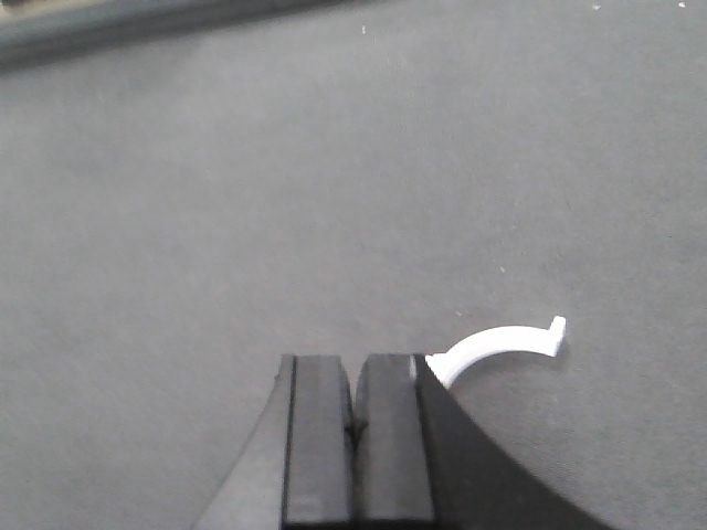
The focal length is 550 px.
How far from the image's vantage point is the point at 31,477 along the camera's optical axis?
41.1cm

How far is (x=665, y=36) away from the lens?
0.622 meters

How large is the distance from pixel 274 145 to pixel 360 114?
0.109 meters

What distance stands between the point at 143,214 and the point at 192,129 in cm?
15.8

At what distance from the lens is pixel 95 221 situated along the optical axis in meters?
0.619

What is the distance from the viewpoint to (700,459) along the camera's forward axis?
0.322m

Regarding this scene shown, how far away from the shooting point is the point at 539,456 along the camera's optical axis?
1.129 ft

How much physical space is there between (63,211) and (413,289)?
439mm

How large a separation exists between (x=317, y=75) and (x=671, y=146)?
1.426 ft

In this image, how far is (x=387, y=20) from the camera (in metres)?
0.804

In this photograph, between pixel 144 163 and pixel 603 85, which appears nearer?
pixel 603 85

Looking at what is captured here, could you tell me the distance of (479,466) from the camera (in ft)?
0.261

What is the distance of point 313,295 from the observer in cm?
47.7

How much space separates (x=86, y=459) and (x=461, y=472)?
41.5cm

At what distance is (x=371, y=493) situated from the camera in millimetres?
75

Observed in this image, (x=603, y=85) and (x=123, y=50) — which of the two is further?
(x=123, y=50)

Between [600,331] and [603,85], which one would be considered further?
[603,85]

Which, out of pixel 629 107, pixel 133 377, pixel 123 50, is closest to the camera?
pixel 133 377

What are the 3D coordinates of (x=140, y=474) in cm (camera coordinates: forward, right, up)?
(39.6, -15.1, -16.2)

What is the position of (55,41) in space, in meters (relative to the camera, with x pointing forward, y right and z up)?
(0.941, -0.503, 0.353)

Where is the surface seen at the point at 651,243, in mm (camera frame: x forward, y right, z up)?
(435, 235, 4)

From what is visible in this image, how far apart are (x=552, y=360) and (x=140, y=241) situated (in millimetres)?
419

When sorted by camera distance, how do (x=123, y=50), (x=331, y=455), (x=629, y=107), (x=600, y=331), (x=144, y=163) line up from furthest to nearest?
(x=123, y=50) → (x=144, y=163) → (x=629, y=107) → (x=600, y=331) → (x=331, y=455)
